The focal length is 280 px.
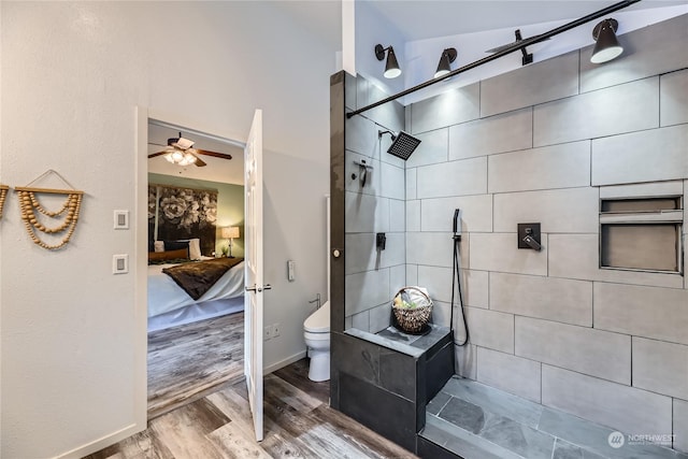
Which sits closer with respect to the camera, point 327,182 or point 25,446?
point 25,446

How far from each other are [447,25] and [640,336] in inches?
91.0

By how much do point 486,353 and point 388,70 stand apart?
2.11m

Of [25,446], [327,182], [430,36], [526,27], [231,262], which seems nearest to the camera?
[25,446]

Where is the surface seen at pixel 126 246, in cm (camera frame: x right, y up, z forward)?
(-131, -10, 169)

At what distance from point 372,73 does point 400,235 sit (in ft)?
4.17

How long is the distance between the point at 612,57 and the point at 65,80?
112 inches

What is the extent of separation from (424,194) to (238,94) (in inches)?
66.4

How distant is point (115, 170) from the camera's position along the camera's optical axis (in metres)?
1.64

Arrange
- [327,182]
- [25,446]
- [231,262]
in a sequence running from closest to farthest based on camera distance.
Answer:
1. [25,446]
2. [327,182]
3. [231,262]

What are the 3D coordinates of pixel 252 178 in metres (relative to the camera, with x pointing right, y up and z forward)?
(-0.63, 0.35, 1.92)

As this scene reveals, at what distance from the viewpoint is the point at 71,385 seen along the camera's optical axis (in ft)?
4.99

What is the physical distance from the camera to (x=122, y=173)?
1.67 metres

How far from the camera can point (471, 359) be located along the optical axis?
205 cm

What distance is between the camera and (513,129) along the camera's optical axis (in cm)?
186

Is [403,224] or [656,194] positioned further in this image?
[403,224]

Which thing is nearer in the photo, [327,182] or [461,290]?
[461,290]

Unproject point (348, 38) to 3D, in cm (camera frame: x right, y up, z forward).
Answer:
(3, 136, 199)

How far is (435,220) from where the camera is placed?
7.21 ft

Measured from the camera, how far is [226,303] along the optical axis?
4.14 meters

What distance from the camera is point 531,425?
1570 mm

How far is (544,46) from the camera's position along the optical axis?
5.84 ft

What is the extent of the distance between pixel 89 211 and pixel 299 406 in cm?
180
